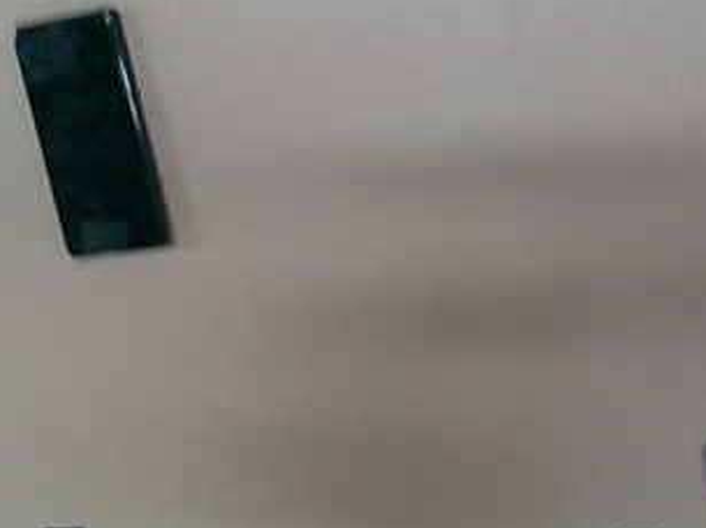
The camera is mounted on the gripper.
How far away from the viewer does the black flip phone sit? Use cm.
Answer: roughly 56.9 cm
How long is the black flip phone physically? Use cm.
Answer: roughly 15.1 cm
